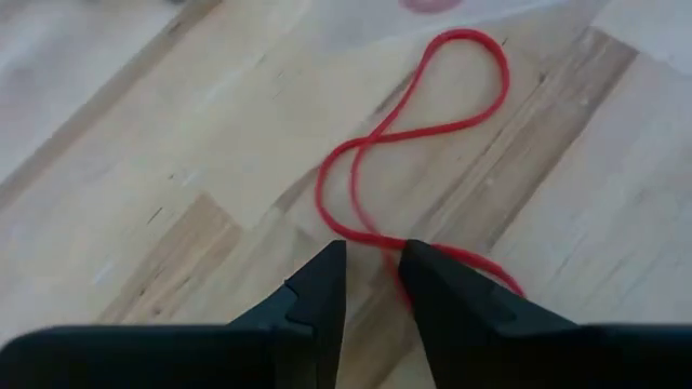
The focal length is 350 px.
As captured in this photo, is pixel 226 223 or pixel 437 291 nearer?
pixel 437 291

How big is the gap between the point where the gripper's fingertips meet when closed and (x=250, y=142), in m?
0.06

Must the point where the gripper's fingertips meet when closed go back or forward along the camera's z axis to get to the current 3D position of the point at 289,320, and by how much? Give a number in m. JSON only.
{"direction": "back", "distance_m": 0.051}

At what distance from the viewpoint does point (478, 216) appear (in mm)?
104

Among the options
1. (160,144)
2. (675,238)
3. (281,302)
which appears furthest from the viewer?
(160,144)

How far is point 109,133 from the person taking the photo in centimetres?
12.4

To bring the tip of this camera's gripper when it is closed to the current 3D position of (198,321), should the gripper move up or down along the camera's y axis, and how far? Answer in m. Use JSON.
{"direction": "down", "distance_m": 0.018}

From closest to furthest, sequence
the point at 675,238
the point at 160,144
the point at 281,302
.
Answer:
the point at 281,302 < the point at 675,238 < the point at 160,144

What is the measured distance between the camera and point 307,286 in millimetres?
72

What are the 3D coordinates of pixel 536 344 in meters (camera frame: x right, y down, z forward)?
(0.025, 0.020, 0.047)

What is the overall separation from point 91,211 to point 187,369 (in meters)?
0.11

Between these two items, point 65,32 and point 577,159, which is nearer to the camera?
point 577,159

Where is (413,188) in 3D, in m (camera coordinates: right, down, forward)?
(0.020, -0.003, 0.108)

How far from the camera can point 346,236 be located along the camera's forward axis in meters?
0.11

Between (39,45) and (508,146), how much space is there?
0.586 ft

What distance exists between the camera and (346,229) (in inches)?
4.21

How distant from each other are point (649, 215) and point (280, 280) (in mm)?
108

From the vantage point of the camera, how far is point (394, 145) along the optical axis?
0.366 feet

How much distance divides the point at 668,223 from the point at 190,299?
0.463 ft

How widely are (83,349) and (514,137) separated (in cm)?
11.2

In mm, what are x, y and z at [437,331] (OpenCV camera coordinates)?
(21, 31, 81)

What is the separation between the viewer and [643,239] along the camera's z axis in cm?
9.8

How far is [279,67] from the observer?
123 millimetres

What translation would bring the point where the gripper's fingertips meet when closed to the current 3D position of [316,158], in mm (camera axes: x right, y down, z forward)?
(-20, -32, 4)

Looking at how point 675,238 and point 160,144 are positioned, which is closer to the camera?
point 675,238

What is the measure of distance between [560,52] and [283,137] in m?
0.10

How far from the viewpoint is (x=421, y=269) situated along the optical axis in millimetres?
91
